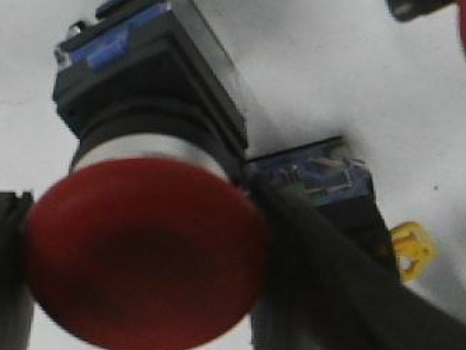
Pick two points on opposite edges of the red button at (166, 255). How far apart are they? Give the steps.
Physical size: about 3.8 cm
Edge pixels: (25, 255), (265, 255)
Size in the image = 265 - 25 = 240 px
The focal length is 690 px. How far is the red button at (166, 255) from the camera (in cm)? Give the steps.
Distance = focal length * physical size / size in the image = 690 * 3.8 / 240 = 10.9 cm
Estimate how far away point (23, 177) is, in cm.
18.9
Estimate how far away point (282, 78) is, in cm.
17.6
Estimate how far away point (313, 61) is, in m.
0.17
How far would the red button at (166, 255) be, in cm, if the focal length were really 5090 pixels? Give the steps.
Distance = focal length * physical size / size in the image = 5090 * 3.8 / 240 = 80.6 cm
